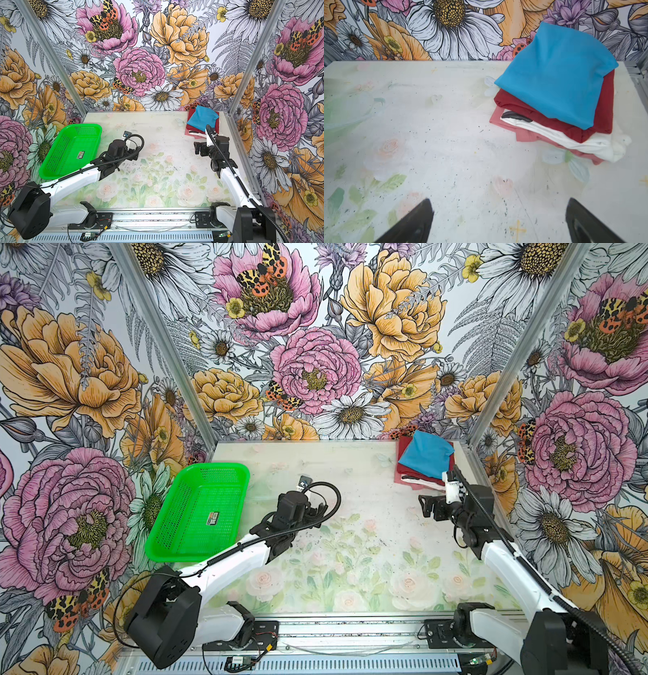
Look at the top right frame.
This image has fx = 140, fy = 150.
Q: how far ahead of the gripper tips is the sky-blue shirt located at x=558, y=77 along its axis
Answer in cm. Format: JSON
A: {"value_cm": 19.9}
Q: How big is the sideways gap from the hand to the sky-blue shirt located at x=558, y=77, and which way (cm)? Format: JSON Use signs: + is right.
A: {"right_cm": 11.3}
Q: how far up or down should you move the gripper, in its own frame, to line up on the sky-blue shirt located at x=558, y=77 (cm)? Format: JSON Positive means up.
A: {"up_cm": 5.3}
